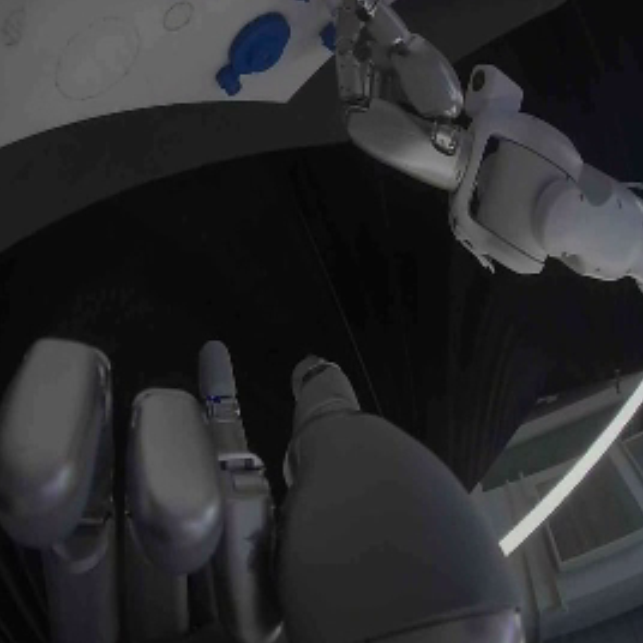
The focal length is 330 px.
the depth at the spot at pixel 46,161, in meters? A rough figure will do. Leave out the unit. 0.21
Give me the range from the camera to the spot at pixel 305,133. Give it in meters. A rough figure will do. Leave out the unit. 0.60
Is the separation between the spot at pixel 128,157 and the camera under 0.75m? Yes
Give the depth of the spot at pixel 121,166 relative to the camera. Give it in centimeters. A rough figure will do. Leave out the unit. 31
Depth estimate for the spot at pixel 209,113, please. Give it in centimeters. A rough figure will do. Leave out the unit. 35
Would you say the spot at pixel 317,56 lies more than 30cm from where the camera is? Yes
